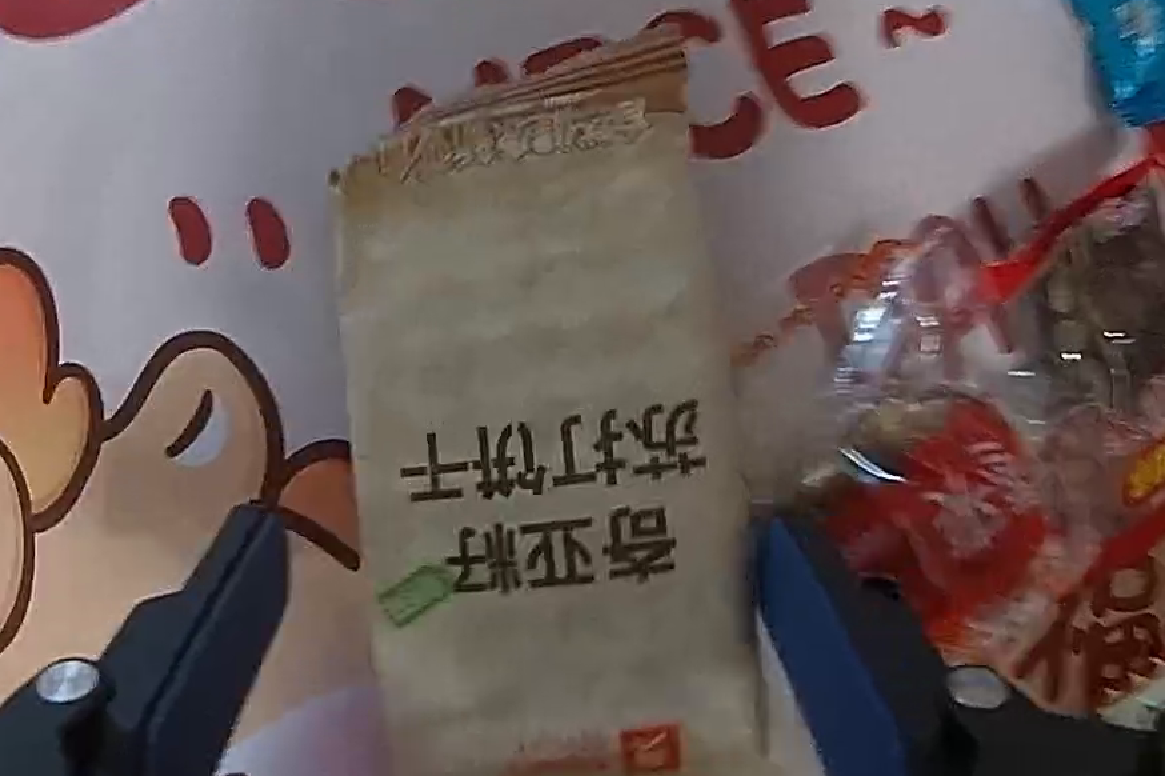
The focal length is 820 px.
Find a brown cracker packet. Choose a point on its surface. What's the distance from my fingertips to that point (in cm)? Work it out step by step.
Where the fingertips would meet: pixel (510, 525), depth ≈ 13.1 cm
Brown cracker packet: pixel (551, 492), depth ≈ 11.8 cm
Ahead = object depth - fingertip depth = 11.8 - 13.1 = -1.3 cm
Right of the fingertips ≈ 0.6 cm
Down from the fingertips ≈ -0.8 cm
Distance = √(ahead² + right² + down²) = √((-1.3)² + 0.6² + (-0.8)²) = 1.6 cm
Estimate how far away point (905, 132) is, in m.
0.154
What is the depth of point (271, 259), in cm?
14.1
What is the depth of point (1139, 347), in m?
0.130
